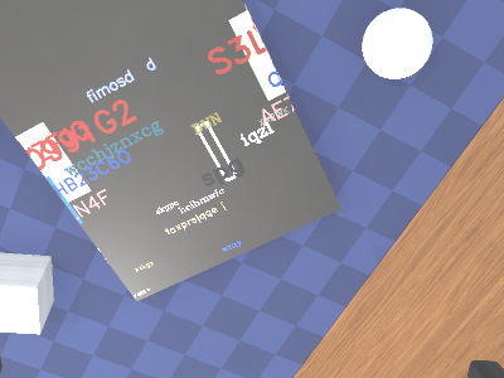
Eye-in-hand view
depth from camera for the ball near (x=397, y=43) -> 12.7 inches
distance camera the book near (x=135, y=91) -> 13.5 inches
Tool tip moves 4.8 inches along its heading. Still short of the cube near (x=15, y=292) afterwards? Answer yes or no. -> yes
If I want the fingers aimed exactly at the ball near (x=397, y=43), how do I shift them without going forward? -> right by 3.5 inches, up by 0.6 inches
The book near (x=135, y=91), left of the hand or right of it? -> left
